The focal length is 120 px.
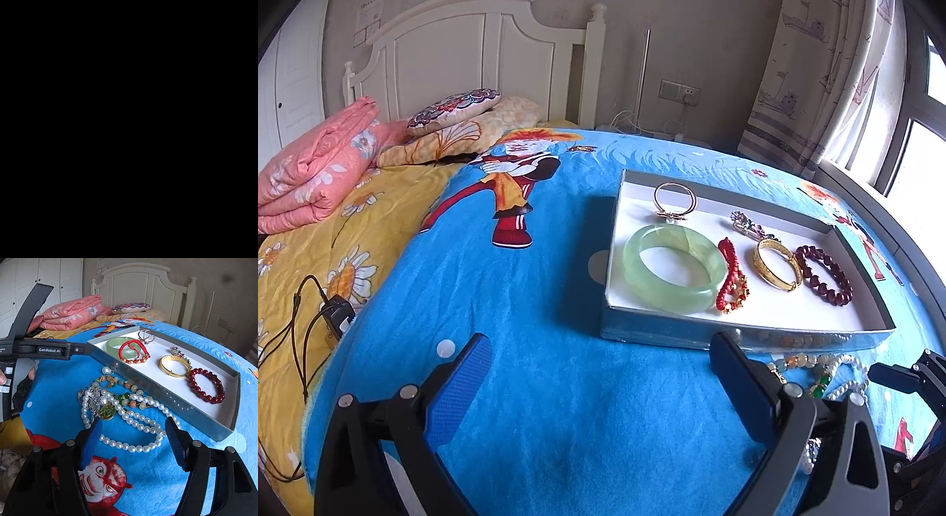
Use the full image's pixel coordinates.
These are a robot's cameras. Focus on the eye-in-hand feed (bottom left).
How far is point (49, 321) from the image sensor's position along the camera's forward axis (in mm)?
925

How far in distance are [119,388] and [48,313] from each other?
1.319m

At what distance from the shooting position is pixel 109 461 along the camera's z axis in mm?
108

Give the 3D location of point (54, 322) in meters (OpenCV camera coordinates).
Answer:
(-0.733, -0.627, 0.909)

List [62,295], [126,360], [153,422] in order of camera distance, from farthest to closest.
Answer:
[62,295] → [126,360] → [153,422]

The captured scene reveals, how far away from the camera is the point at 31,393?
172 mm

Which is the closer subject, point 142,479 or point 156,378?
point 142,479

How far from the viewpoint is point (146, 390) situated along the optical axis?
169 mm

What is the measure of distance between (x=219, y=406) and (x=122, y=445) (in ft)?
0.521

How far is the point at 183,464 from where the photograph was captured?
64 millimetres

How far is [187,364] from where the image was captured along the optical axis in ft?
0.726

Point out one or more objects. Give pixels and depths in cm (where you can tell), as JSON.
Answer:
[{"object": "green pendant", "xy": [107, 412], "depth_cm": 14.5}, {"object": "shallow white tray", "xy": [152, 385], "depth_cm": 15.5}, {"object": "pearl necklace", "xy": [129, 421]}]

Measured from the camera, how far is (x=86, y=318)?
979 millimetres

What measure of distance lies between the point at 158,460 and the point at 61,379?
199 mm

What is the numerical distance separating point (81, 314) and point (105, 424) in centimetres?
112.2

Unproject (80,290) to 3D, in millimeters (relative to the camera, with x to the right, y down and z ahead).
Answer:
(-917, -1787, 1617)

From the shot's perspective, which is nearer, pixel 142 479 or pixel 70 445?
pixel 70 445

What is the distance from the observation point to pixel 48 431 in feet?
0.412
